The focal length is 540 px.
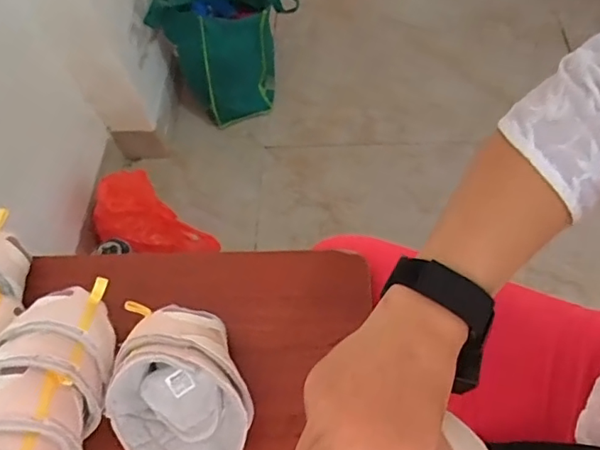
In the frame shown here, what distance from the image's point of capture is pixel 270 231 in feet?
3.947

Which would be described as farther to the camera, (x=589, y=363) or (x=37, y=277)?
(x=37, y=277)

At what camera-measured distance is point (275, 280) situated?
566 mm

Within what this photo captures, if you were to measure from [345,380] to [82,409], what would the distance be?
0.269m

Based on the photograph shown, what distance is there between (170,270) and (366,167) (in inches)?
31.62

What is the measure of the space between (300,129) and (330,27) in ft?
1.668

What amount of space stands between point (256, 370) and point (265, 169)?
0.805 metres

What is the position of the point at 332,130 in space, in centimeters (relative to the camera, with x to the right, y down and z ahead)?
(8.3, -23.8, 135.0)

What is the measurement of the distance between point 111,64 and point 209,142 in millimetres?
326

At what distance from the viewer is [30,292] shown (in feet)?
1.967

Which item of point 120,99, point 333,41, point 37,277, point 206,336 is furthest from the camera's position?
point 333,41

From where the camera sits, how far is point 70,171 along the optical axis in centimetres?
124.7

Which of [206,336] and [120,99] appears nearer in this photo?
[206,336]

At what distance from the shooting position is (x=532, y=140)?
32.8cm

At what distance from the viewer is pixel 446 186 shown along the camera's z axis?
1.271 metres

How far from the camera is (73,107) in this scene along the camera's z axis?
3.840 ft

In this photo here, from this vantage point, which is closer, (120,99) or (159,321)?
(159,321)

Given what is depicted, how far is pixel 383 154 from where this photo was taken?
1306 millimetres

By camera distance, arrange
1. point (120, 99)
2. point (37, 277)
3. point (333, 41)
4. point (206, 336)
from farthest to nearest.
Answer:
point (333, 41)
point (120, 99)
point (37, 277)
point (206, 336)

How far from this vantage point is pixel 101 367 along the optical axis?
48.4 centimetres

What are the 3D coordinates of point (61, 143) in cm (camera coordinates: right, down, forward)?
(-52.3, -18.0, 120.9)

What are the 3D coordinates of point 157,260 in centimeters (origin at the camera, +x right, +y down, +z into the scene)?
(-14.8, 3.6, 57.8)

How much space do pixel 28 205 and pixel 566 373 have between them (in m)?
1.144
